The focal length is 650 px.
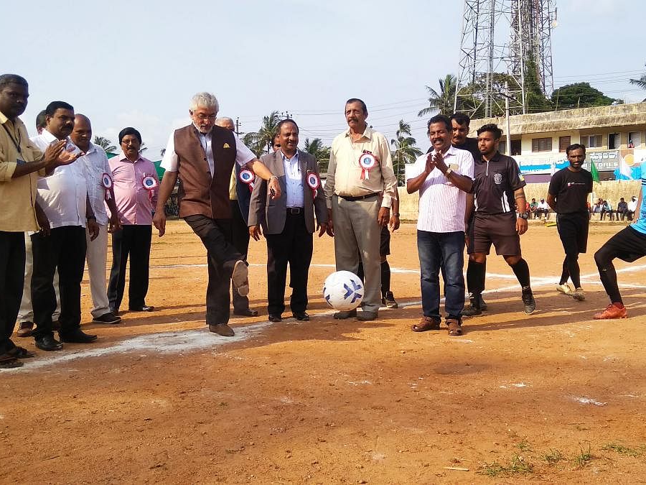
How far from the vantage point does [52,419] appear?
3.65 m

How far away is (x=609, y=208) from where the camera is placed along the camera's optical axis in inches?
1516

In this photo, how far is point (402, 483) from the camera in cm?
277

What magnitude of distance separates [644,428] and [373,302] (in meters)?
3.77

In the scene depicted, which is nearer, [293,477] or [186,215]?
[293,477]

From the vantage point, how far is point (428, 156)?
6.08 m

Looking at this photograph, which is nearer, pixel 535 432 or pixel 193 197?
pixel 535 432

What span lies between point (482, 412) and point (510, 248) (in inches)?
141

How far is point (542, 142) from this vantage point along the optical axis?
5076cm

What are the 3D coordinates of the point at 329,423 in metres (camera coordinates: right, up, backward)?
(0.03, -0.98, -3.53)

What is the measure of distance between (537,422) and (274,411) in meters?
1.46

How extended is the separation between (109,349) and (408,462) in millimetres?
3350

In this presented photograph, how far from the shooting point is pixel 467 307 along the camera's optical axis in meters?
7.41

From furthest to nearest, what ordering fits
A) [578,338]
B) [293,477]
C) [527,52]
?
[527,52]
[578,338]
[293,477]

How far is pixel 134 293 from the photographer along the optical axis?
769 centimetres

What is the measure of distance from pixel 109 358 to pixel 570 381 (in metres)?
3.45

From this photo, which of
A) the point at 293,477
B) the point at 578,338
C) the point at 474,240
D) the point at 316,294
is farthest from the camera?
the point at 316,294

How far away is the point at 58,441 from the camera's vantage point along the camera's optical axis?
3.31m

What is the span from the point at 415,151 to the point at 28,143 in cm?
6000

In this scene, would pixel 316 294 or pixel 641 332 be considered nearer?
pixel 641 332

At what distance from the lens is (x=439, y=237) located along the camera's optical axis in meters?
6.32

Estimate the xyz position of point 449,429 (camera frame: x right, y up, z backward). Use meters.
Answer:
(0.67, -0.98, -3.42)

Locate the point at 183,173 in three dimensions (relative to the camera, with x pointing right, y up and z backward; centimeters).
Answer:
(-130, 64, -608)
